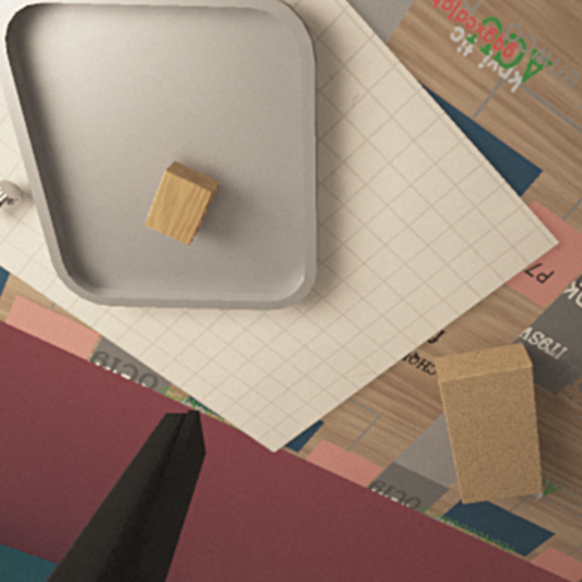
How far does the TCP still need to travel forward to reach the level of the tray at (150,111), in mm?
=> 216 mm
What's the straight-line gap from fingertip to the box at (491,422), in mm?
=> 289 mm
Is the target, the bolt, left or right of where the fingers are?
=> left
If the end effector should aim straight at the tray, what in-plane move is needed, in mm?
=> 129 mm left and 23 mm up
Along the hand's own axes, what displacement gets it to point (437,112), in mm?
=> 35 mm right, 22 mm up and 218 mm forward
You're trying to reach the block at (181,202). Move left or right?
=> left
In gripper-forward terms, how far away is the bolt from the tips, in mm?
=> 206 mm
